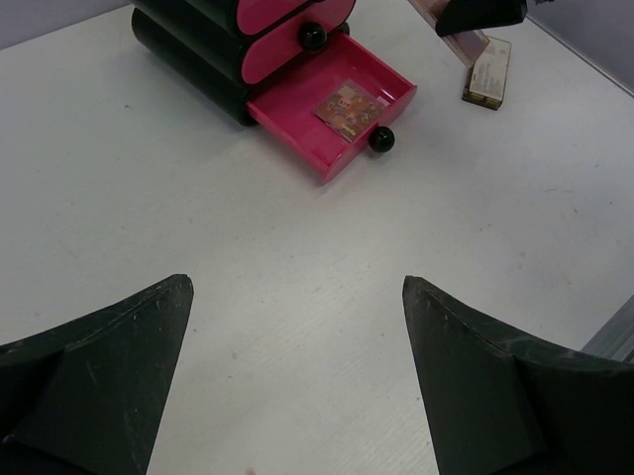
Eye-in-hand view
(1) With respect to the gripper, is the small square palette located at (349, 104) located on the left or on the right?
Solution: right
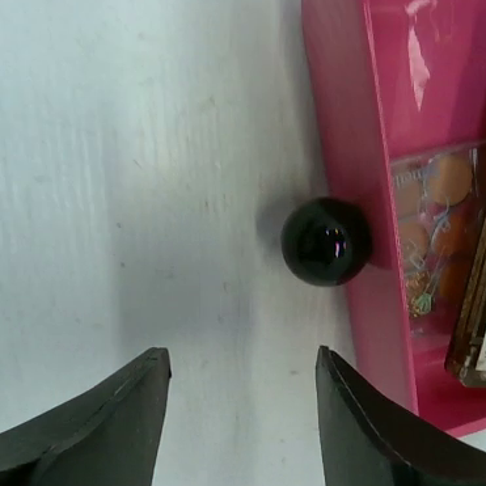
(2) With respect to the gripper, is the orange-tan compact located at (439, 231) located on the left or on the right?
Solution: right
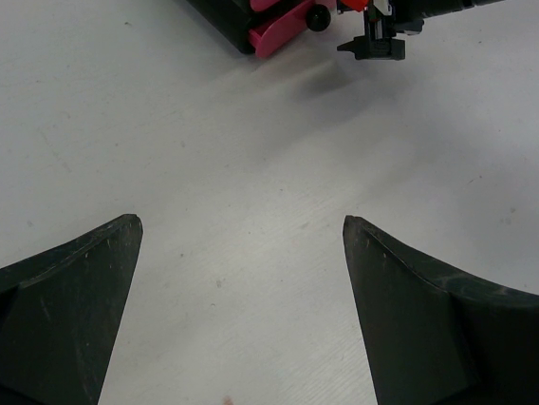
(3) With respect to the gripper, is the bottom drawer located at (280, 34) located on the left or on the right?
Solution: right
